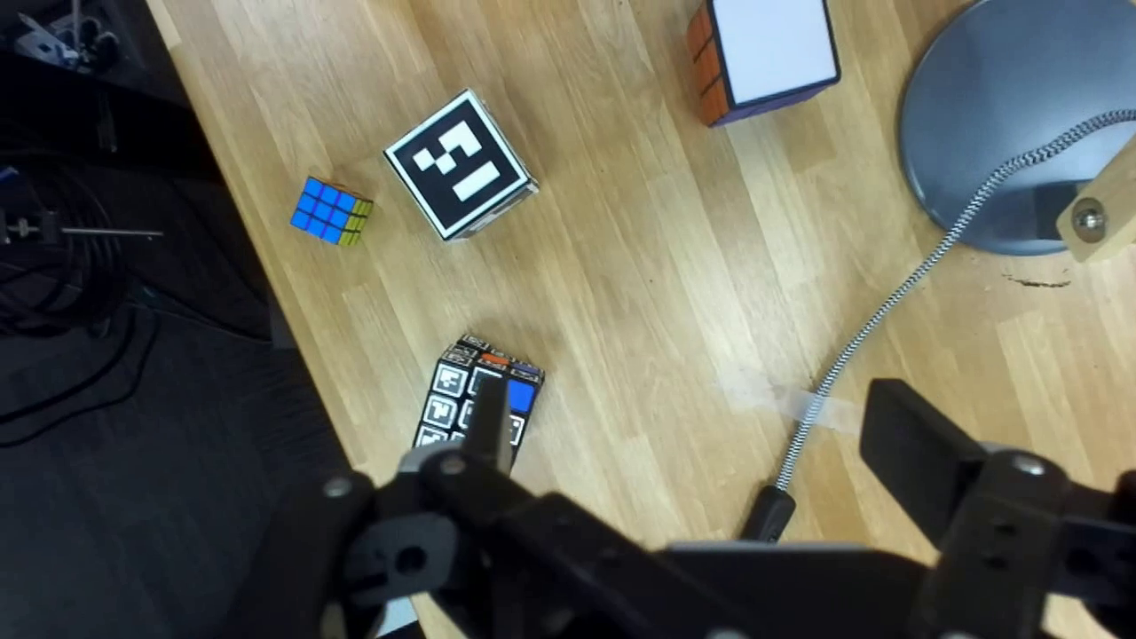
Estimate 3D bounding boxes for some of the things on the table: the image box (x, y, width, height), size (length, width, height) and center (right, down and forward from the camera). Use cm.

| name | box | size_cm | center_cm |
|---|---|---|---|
| small blue Rubik's cube | [291, 178, 83, 68] | [3.2, 3.0, 2.9] | [-13.2, -6.2, 37.4] |

